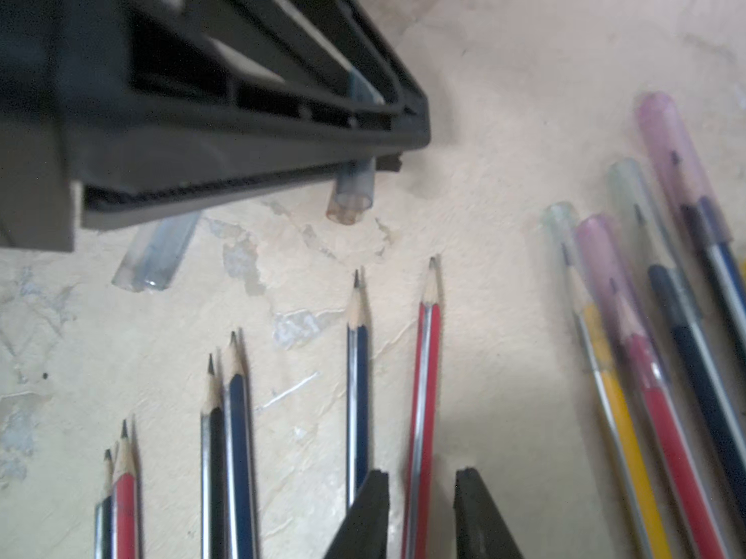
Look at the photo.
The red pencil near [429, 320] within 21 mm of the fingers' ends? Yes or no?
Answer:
No
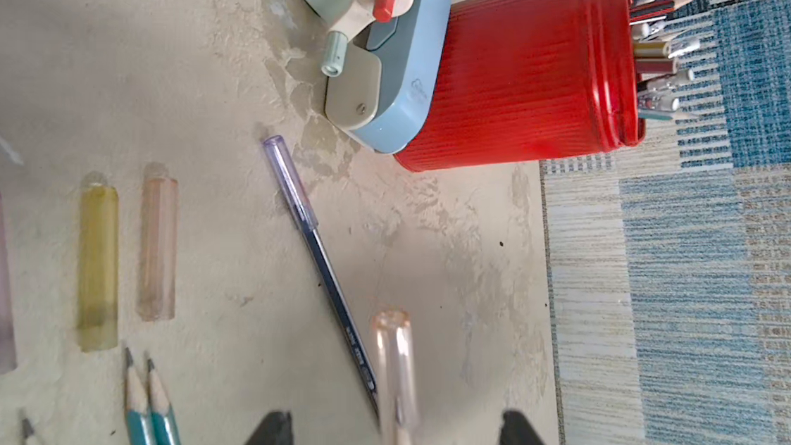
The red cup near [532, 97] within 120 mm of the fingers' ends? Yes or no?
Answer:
No
